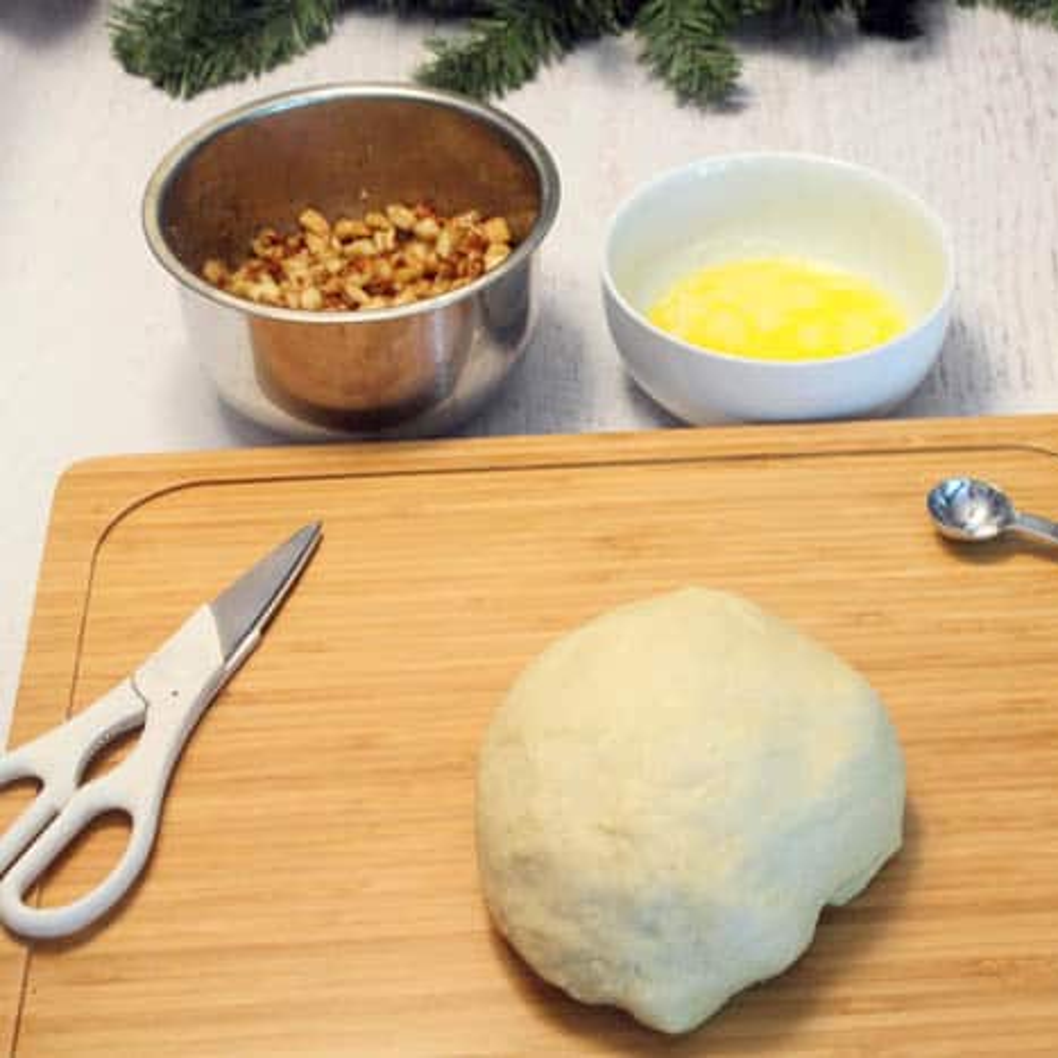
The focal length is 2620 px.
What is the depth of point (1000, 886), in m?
0.895
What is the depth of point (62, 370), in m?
1.116
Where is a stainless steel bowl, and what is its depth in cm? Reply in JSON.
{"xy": [352, 180], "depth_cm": 111.6}
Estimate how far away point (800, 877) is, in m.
0.856
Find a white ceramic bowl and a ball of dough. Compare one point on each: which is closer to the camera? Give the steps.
White ceramic bowl: at (775, 227), depth ≈ 113.3 cm
Ball of dough: at (680, 803), depth ≈ 85.0 cm
Depths: 85.0 < 113.3
Closer to the camera: ball of dough
